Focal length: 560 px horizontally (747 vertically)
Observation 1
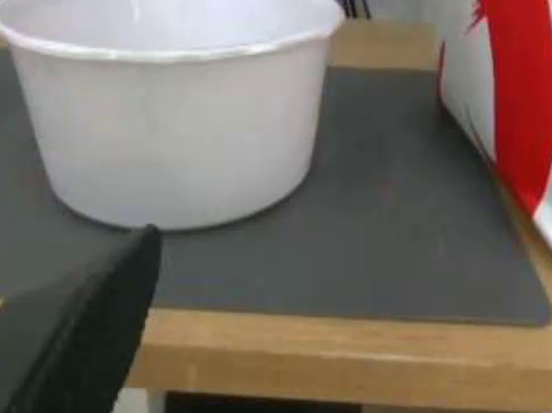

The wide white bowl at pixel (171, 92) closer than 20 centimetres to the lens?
nope

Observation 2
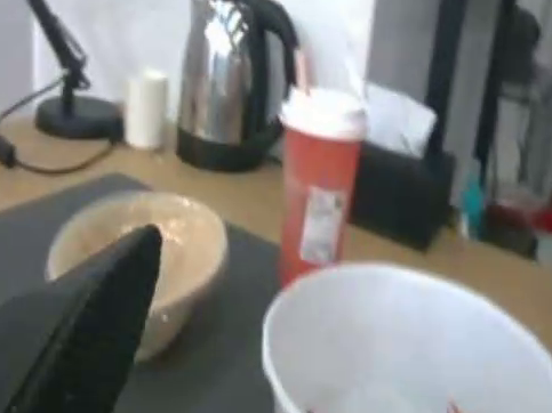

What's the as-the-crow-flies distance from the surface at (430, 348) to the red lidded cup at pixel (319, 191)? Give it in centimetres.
roughly 15.4 centimetres

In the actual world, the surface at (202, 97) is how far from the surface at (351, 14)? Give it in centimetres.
roughly 27.4 centimetres

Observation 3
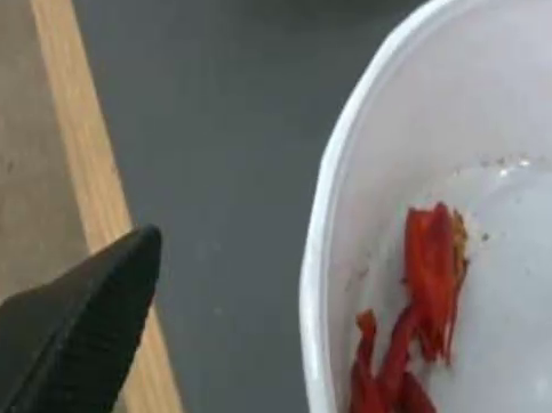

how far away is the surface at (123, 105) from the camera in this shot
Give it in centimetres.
roughly 29.4 centimetres

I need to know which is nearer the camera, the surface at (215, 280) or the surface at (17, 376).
the surface at (17, 376)

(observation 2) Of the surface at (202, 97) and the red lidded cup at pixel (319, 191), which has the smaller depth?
the red lidded cup at pixel (319, 191)

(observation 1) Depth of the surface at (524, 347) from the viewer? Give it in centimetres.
roughly 27.7 centimetres

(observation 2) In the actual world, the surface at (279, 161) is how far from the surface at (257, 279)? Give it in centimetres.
roughly 39.8 centimetres

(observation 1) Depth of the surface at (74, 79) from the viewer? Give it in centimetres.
roughly 31.3 centimetres

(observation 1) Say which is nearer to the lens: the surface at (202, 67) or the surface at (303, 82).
the surface at (202, 67)

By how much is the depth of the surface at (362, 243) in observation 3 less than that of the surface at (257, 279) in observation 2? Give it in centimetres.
44.8 centimetres

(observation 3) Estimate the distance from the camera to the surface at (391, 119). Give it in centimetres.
roughly 21.9 centimetres

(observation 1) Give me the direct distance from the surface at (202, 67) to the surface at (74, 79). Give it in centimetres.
roughly 7.0 centimetres

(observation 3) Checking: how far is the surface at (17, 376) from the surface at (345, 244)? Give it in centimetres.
roughly 14.7 centimetres

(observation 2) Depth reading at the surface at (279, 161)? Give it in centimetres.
roughly 106.2 centimetres

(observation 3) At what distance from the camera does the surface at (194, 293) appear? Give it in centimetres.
roughly 26.4 centimetres

